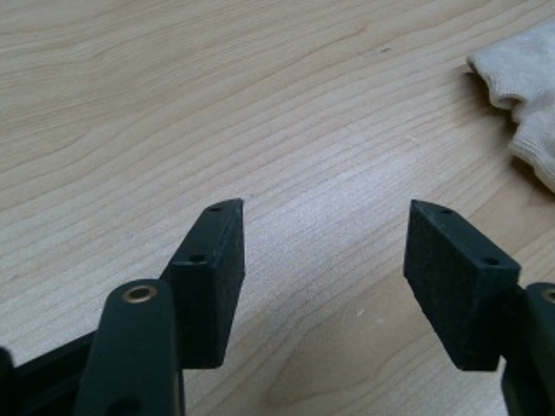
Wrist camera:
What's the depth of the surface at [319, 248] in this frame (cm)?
13.7 cm
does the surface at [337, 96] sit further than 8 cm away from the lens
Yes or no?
Yes
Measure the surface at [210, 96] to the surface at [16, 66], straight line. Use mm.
95 mm
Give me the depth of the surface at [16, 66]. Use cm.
18.2 cm
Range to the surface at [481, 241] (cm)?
7.6 cm
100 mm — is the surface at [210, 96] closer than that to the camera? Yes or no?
No
